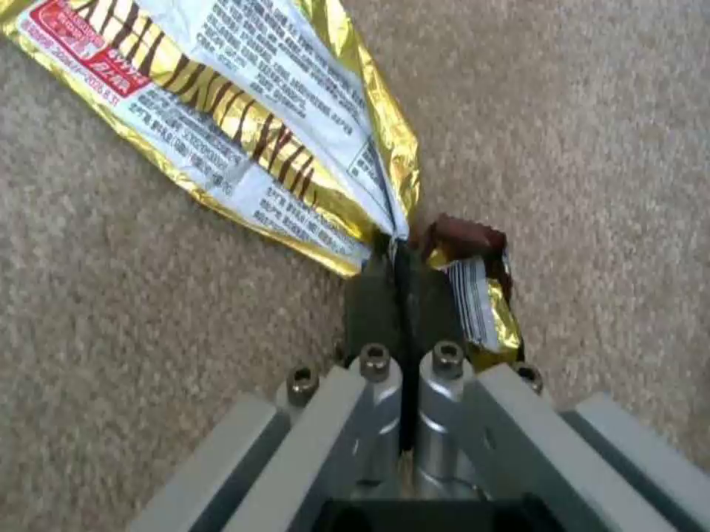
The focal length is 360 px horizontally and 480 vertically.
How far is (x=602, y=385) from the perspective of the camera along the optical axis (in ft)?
0.419

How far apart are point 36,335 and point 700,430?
0.214m

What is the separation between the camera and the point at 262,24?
12.0cm

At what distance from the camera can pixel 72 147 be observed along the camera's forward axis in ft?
0.358

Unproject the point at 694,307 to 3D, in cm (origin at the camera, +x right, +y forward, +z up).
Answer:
(13.2, 13.9, -1.2)

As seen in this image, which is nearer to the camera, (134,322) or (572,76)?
(134,322)

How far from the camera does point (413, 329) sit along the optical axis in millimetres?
103

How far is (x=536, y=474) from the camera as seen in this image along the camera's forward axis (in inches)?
2.54

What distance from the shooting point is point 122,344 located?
10.0 centimetres

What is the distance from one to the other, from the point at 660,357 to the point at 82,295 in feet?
0.636

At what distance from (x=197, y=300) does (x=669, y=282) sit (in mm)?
173

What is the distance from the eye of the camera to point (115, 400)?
97 mm

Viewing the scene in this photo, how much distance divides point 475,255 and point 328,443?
0.244 ft

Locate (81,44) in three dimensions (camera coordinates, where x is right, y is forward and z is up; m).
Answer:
(-0.086, 0.112, 0.052)

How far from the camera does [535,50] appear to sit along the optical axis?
0.489 ft

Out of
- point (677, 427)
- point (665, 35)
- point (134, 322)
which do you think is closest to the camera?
point (134, 322)

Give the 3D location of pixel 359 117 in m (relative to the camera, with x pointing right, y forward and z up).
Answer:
(0.001, 0.124, 0.039)

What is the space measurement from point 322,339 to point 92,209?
0.075 meters

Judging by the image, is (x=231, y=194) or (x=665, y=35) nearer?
(x=231, y=194)

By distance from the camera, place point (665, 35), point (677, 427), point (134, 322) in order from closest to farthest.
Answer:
point (134, 322) → point (677, 427) → point (665, 35)

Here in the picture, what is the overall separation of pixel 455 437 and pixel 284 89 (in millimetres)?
97

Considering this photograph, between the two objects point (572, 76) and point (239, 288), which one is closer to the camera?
point (239, 288)

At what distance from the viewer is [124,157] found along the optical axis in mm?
112
